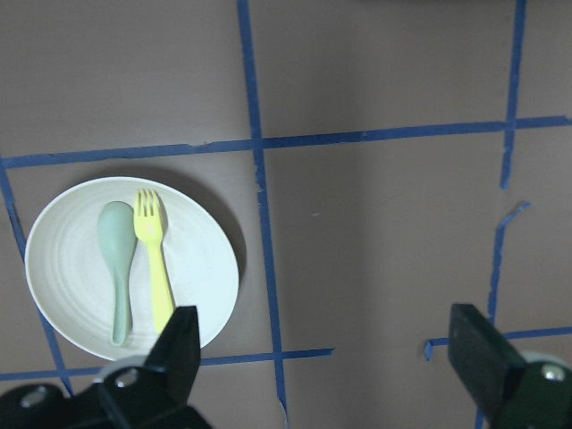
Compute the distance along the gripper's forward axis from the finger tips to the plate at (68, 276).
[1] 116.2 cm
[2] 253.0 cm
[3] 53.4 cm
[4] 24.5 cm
[4]
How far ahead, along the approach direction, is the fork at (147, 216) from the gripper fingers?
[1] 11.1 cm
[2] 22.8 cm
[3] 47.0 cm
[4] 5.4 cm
[2]
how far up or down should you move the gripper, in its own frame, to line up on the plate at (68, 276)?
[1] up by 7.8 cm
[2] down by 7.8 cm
[2]
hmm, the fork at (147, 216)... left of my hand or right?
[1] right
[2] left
[2]
